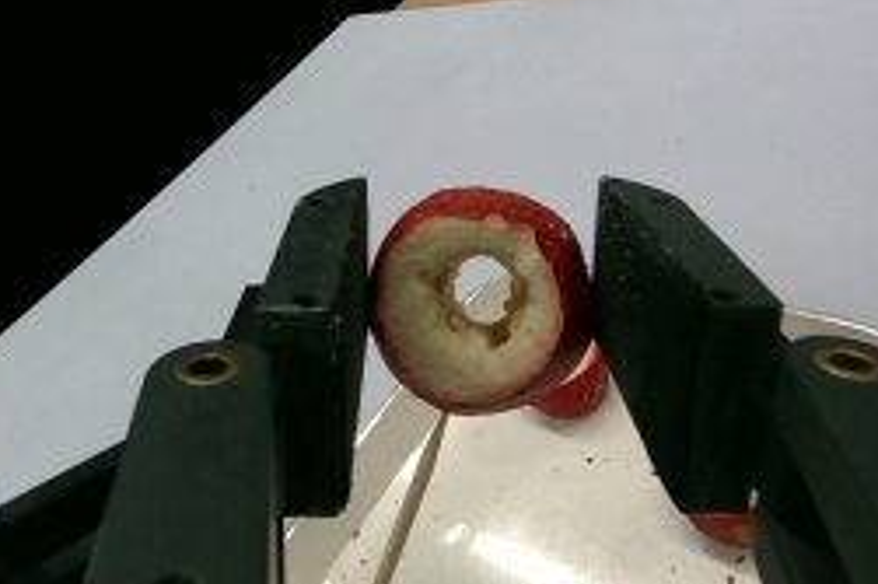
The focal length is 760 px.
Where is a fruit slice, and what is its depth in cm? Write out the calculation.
Pixel: (477, 365)
Edge pixels: (480, 187), (480, 410)
Size in the image = 410 - 187 = 223 px
Actual size: about 2.5 cm
Distance = focal length * actual size / size in the image = 760 * 2.5 / 223 = 8.5 cm
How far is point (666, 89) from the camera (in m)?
0.349
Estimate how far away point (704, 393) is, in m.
0.070
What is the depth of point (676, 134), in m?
0.321
